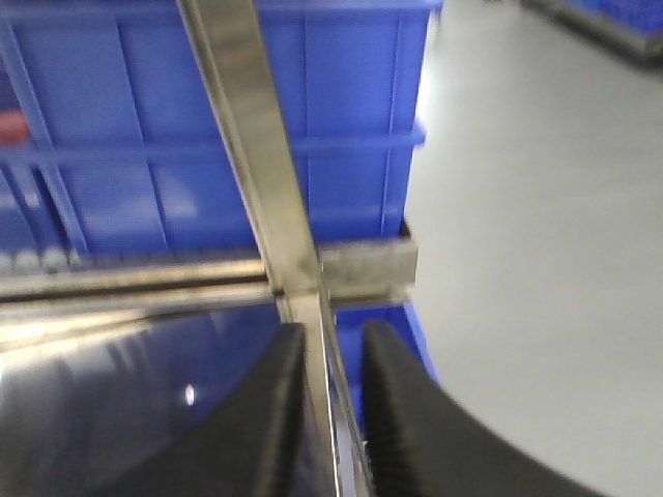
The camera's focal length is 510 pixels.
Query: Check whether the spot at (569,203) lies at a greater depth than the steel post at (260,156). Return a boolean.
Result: True
